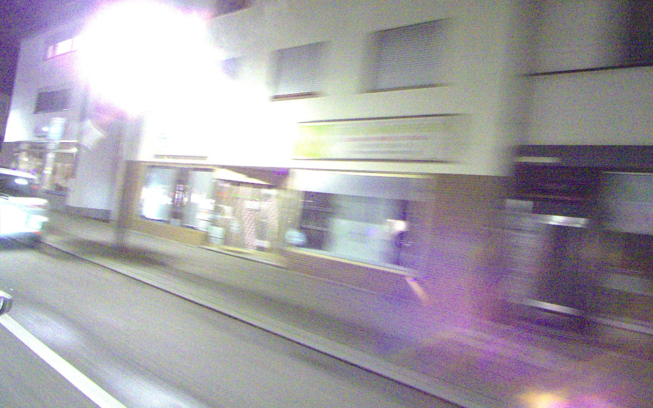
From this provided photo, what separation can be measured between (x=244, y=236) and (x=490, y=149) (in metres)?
6.92

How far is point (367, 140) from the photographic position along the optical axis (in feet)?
24.8

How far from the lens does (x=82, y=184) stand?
14995 mm

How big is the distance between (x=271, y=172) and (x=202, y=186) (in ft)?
8.28

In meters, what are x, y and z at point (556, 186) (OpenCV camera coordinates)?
(4.46, -0.50, 6.54)

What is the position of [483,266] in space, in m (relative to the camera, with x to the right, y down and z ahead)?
(2.83, 0.93, 6.11)

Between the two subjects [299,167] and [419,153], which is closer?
[419,153]

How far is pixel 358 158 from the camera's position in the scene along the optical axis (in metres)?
7.64

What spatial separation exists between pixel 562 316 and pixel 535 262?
4.00ft

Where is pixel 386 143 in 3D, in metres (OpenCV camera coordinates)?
(1.27, -1.46, 7.34)

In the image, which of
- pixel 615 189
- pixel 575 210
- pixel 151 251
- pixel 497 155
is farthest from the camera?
pixel 151 251

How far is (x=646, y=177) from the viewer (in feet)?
16.9

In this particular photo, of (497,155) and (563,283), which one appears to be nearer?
(497,155)

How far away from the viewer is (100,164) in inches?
612

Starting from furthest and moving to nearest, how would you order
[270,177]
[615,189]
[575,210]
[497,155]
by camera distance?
[270,177], [575,210], [497,155], [615,189]

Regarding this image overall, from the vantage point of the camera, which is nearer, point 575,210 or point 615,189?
point 615,189

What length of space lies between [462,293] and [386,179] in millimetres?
2704

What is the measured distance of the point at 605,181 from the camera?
19.2ft

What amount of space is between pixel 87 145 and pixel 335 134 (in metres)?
13.0

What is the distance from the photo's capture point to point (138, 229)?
38.7 ft

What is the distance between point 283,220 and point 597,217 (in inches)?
296

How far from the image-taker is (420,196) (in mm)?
6854

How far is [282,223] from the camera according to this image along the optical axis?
32.9 feet
